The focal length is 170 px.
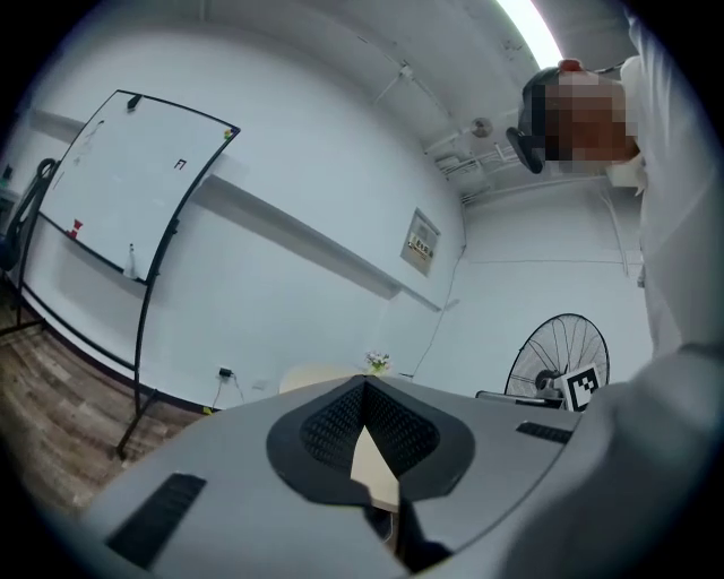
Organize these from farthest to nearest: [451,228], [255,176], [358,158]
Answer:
[451,228] > [358,158] > [255,176]

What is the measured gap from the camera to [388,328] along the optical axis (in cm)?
149.4

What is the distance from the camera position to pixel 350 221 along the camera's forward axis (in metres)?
1.138

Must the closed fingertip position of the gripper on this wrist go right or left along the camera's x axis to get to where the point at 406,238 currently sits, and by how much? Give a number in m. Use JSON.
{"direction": "right", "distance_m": 0.395}

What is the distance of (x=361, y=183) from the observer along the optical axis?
45.79 inches

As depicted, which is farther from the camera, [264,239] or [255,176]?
[264,239]

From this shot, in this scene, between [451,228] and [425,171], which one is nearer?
[425,171]

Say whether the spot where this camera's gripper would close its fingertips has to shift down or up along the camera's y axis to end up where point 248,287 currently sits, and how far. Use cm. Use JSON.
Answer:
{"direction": "up", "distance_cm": 6.0}

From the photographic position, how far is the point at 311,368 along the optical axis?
831 millimetres

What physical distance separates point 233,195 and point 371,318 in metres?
1.379

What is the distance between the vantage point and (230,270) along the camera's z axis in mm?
881

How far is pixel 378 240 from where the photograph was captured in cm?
128.1

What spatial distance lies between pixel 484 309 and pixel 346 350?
4.586 ft

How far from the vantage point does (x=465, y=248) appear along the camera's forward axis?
1907 millimetres

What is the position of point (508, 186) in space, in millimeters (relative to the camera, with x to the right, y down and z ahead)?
(1837, -1289, 1544)

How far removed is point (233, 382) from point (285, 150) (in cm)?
155.4

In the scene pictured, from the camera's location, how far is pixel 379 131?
1.218 meters

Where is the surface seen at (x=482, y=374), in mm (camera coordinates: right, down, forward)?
(1103, 787, 1269)

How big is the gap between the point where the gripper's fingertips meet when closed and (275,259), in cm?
110.4

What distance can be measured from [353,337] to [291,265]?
2.507ft

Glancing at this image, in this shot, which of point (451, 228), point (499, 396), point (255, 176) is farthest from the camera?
point (451, 228)

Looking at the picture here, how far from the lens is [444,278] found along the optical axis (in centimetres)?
180.5

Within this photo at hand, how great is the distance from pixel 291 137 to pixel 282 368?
1584 mm

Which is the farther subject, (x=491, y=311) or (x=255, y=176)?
(x=491, y=311)

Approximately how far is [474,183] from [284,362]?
2.770 meters

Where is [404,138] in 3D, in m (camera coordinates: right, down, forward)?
(0.439, -1.543, 1.386)

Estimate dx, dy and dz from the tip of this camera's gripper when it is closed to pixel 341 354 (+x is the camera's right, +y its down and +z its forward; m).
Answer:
(-0.176, 0.489, 1.237)
